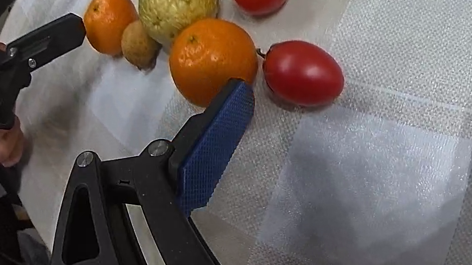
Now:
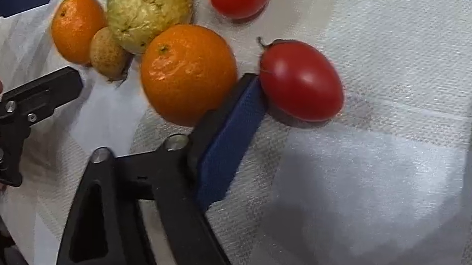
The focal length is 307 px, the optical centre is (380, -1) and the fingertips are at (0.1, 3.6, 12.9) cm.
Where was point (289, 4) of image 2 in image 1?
[305, 2]
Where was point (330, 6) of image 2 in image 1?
[342, 3]
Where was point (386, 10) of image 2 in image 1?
[394, 8]
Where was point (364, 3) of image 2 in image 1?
[374, 1]
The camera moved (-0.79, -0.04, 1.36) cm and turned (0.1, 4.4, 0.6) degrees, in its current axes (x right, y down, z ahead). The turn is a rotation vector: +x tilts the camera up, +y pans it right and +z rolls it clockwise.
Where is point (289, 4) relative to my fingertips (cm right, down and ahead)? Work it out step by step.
Same point in image 1: (305, 2)
Lens distortion: small
Without the rotation = (305, 2) rotated by (-0.1, -4.4, -0.6) degrees = (280, 4)
Disparity in x = 280 − 289 = -9 px, too small to triangulate
Depth ≈ 14.4 cm
Right of the camera = (x − centre x) × depth / focal length = (289 − 380) × 14.4 / 307 = -4.3 cm
Down from the camera = (y − centre y) × depth / focal length = (4 − (-1)) × 14.4 / 307 = 0.2 cm
From the fingertips = (right, down, depth) − fingertips = (-4.3, 0.2, 14.4) − (0.1, 3.6, 12.9) = (-4.4, -3.4, 1.5) cm
Would the fingertips close on that exact spot? no
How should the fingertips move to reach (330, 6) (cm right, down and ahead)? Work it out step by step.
Same point in image 1: (342, 3)
Lens distortion: too large to triangulate
Depth ≈ 14.4 cm
Right of the camera = (x − centre x) × depth / focal length = (330 − 380) × 14.4 / 307 = -2.3 cm
Down from the camera = (y − centre y) × depth / focal length = (6 − (-1)) × 14.4 / 307 = 0.3 cm
From the fingertips = (right, down, depth) − fingertips = (-2.3, 0.3, 14.4) − (0.1, 3.6, 12.9) = (-2.4, -3.3, 1.5) cm
Would the fingertips close on that exact spot? no
